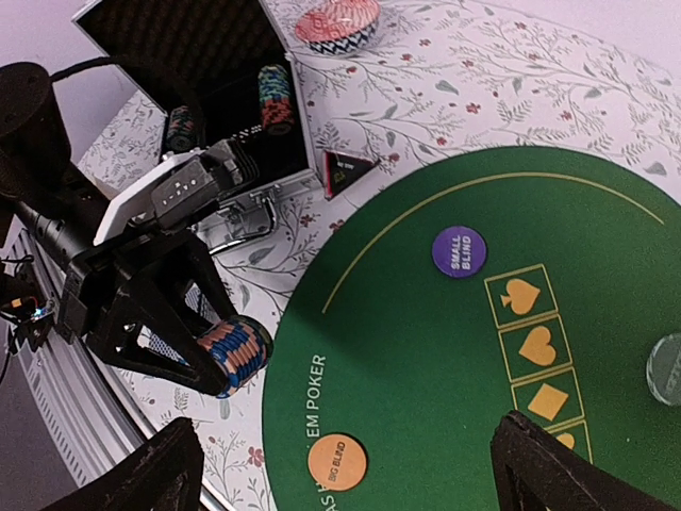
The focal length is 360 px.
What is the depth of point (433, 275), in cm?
30.2
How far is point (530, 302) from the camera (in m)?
0.269
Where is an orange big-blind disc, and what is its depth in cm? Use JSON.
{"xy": [338, 461], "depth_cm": 26.0}
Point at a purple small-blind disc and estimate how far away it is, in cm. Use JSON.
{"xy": [459, 250], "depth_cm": 30.0}
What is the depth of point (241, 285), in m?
0.352
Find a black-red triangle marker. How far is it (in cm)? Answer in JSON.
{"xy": [346, 169], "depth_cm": 36.5}
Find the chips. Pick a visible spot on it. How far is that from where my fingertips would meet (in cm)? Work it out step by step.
Where the fingertips would meet: at (347, 439), depth ≈ 9.3 cm
Chips: at (232, 355), depth ≈ 19.2 cm
Ahead = object depth - fingertip depth = 19.2 - 9.3 = 9.9 cm
Right of the fingertips ≈ -6.3 cm
Down from the fingertips ≈ 0.5 cm
Straight-line distance = √(ahead² + right² + down²) = √(9.9² + (-6.3)² + 0.5²) = 11.7 cm
